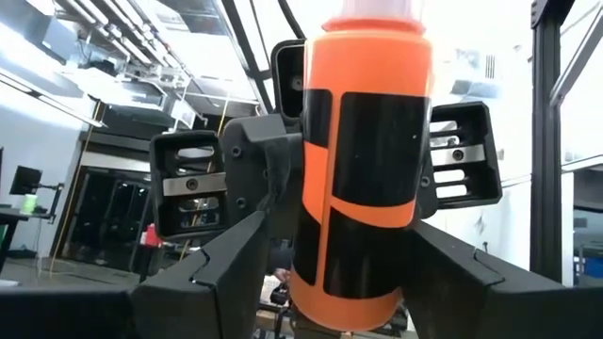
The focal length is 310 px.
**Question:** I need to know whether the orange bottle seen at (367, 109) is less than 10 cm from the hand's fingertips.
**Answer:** yes

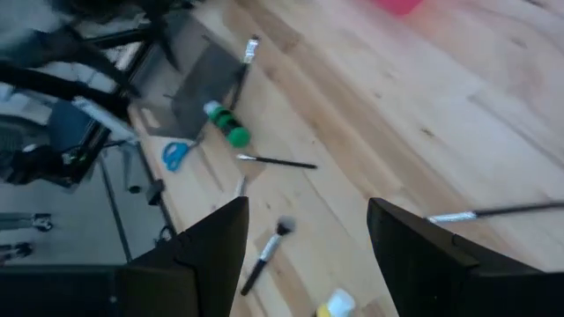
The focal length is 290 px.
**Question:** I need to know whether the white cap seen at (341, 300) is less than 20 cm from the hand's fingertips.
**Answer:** no

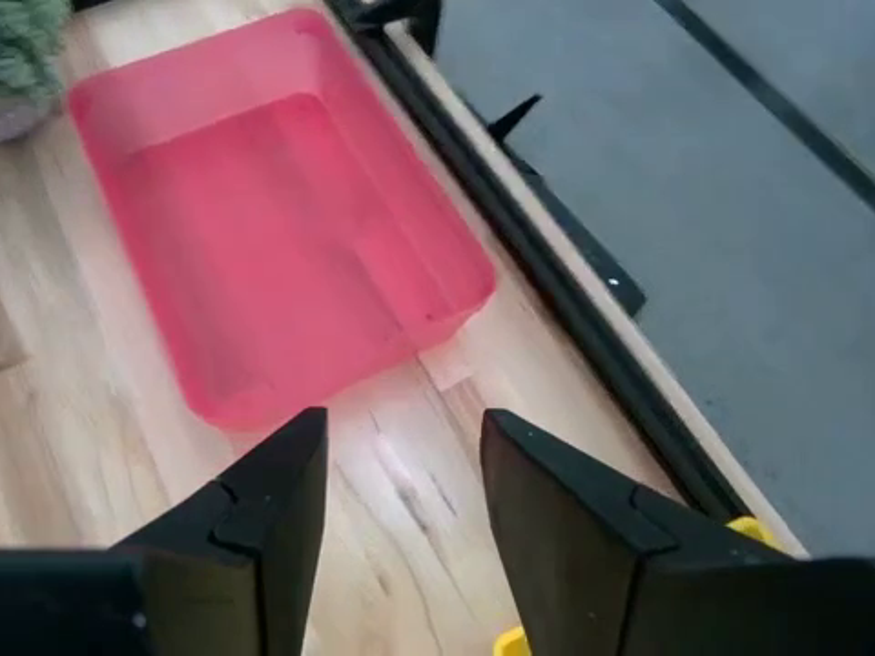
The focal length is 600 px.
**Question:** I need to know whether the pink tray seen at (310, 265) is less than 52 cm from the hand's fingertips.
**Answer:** yes

